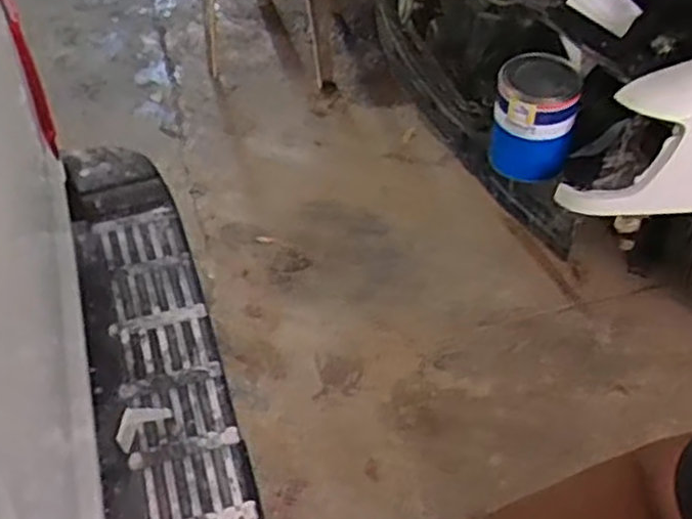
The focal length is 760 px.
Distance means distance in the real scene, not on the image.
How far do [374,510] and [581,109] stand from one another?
96.3 centimetres

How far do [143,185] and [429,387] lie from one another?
3.149ft

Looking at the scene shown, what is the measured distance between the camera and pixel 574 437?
1751mm

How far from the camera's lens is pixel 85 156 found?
1.154 metres

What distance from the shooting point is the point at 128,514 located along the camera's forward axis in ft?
2.596

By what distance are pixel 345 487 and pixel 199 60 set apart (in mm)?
1762

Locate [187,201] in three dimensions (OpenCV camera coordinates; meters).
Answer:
(-0.466, -0.171, 2.272)

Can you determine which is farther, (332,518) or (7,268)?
(332,518)

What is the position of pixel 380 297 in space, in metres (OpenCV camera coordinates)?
(0.092, 0.102, 2.028)

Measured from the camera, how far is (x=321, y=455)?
171.5cm

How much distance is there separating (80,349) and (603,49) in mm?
1169

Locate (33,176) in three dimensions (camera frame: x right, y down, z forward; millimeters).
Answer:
(-422, -111, 1051)

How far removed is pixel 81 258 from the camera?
102.5 cm

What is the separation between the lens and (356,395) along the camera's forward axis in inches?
70.98

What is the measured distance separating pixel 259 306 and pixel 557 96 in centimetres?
93.8

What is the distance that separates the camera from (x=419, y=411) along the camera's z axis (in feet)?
5.859

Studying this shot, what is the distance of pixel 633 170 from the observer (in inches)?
59.37

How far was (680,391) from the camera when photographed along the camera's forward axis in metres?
1.839

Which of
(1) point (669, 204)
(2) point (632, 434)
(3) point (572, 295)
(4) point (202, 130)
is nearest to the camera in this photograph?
(1) point (669, 204)

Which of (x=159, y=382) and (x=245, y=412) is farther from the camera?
(x=245, y=412)

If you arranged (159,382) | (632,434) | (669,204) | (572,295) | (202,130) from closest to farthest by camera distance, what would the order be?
(159,382), (669,204), (632,434), (572,295), (202,130)

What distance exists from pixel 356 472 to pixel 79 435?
97.8 centimetres

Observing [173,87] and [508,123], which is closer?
[508,123]
